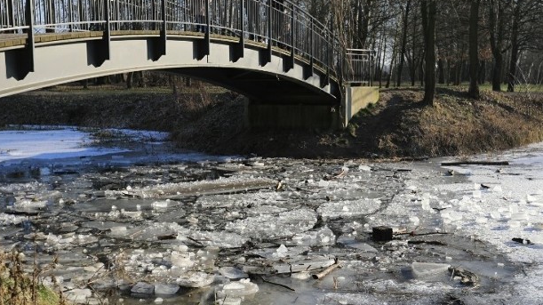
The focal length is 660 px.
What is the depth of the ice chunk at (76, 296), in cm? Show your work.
Edge pixels: (63, 294), (92, 294)
Real span ≈ 27.3 cm
Span in pixels = 92 − 63 = 29 px
Depth = focal length × real span / span in pixels = 660 × 27.3 / 29 = 621.3 cm
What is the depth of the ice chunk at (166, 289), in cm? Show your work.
Edge pixels: (153, 289), (178, 290)
Real span ≈ 24.8 cm
Span in pixels = √((178 − 153)² + (290 − 289)²) = 25 px
Depth = focal length × real span / span in pixels = 660 × 24.8 / 25 = 654.7 cm
